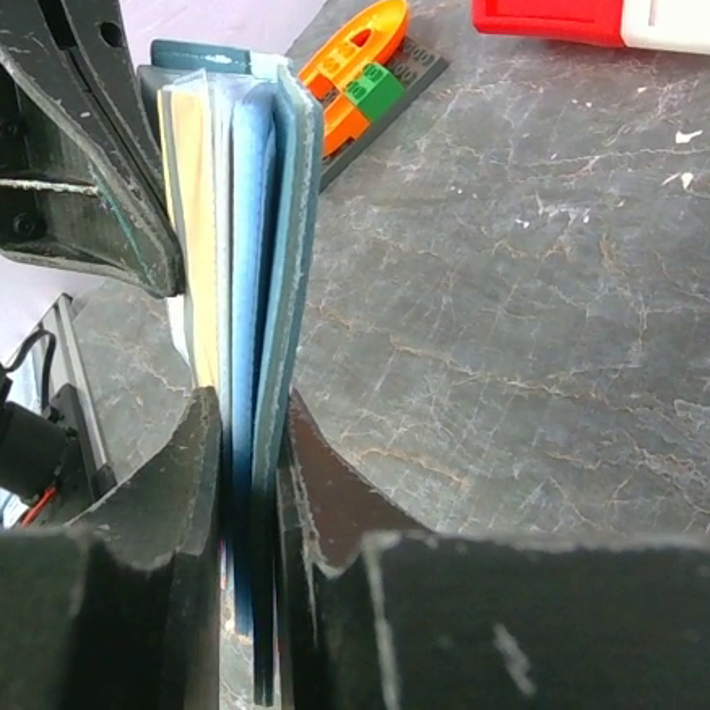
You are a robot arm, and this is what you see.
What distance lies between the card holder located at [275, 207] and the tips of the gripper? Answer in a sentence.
The card holder located at [275, 207] lies roughly 7 centimeters from the fingertips.

